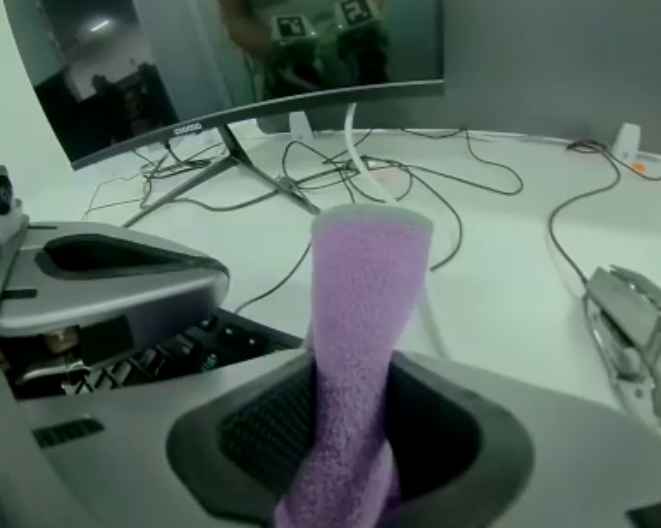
Query: How far back from the lens is the purple cloth at (x=358, y=317)? (in millimeters) Format: JSON
Result: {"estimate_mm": 100}
Query: how far is the spot at pixel (x=310, y=28) from the spot at pixel (x=271, y=157) in real life
(in millimeters) Format: JSON
Result: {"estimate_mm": 254}
Query: Depth estimate for the spot at pixel (x=465, y=248), please. (in millimeters) Format: JSON
Result: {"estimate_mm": 205}
Query: How far away does the spot at pixel (x=584, y=289) sit from the point where this was shot? (in millimeters) Format: JSON
Result: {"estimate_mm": 147}
Query: how far is the purple cloth at (x=358, y=317) from the spot at pixel (x=553, y=31) in real life
(in millimeters) Format: JSON
Result: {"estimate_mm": 419}
Query: Please determine how far apart the spot at pixel (x=360, y=0) and the spot at pixel (x=584, y=289) are. (in millimeters) Format: JSON
Result: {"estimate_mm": 313}
Query: Next: depth of the spot at pixel (x=271, y=157) minus depth of the spot at pixel (x=360, y=224). (in millimeters) Format: JSON
Result: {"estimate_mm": 321}
Query: Is the separation between the spot at pixel (x=360, y=0) and the camera under 80mm? Format: JSON
Result: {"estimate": false}
